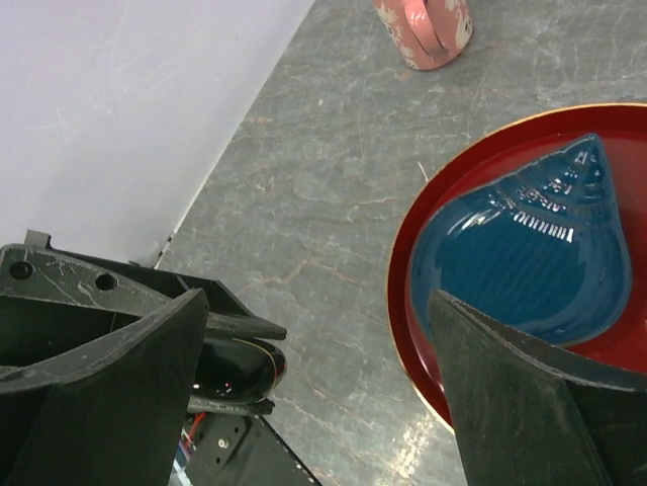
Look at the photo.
Question: How far would the fingers have to move in a straight line to touch the red plate located at (520, 142)?
(A) 31.8 cm (B) 59.3 cm
Answer: A

